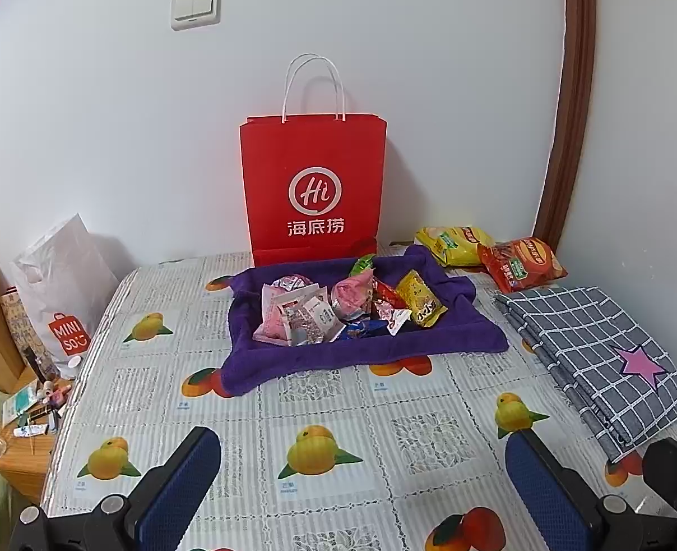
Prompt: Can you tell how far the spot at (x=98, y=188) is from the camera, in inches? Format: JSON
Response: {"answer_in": 22.2}

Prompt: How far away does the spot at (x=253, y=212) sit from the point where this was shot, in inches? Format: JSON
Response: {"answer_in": 21.7}

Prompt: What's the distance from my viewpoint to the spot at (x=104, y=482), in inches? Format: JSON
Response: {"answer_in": 10.2}

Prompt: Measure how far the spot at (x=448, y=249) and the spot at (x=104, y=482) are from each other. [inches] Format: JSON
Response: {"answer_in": 25.5}

